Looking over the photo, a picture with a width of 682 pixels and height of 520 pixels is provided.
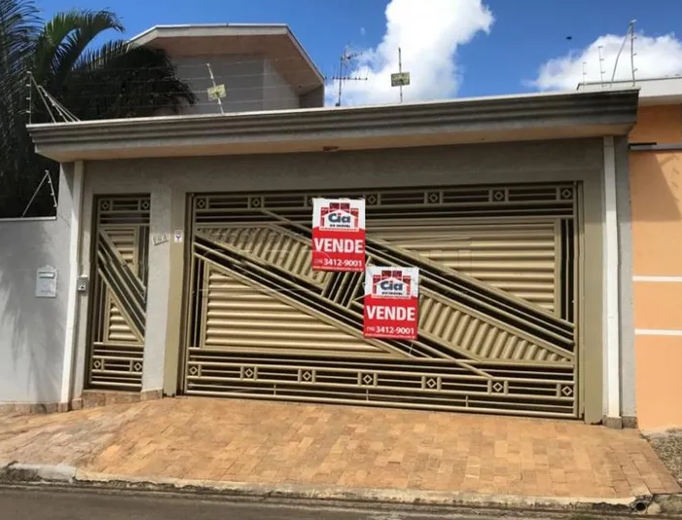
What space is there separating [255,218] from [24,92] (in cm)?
482

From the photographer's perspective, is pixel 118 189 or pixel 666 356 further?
pixel 118 189

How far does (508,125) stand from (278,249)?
10.8 ft

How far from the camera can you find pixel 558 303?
732cm

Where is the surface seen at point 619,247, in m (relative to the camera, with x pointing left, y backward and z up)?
(-3.16, -7.10, 0.14)

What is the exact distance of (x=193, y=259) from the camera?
8517 millimetres

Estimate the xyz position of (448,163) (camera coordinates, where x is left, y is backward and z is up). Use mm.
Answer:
(-1326, -7670, 1190)

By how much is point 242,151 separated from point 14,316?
4.09m

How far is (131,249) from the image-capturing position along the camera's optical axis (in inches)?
344

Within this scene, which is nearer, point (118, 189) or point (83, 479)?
point (83, 479)

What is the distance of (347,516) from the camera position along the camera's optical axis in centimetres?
499

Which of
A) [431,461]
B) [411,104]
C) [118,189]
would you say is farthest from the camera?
[118,189]

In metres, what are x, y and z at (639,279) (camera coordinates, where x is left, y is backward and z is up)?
(-3.37, -7.06, -0.23)

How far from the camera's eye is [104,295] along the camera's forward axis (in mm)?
8804

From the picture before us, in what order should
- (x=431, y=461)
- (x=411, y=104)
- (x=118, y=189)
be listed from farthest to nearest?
(x=118, y=189)
(x=411, y=104)
(x=431, y=461)

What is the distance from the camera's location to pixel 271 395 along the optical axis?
807 centimetres

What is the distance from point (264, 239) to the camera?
8.35 meters

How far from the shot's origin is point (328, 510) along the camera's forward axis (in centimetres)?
515

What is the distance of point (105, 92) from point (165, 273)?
172 inches

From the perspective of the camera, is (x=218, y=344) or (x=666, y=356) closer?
(x=666, y=356)

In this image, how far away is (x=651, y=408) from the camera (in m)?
6.89

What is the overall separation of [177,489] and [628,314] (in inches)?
203

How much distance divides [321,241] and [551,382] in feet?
10.7
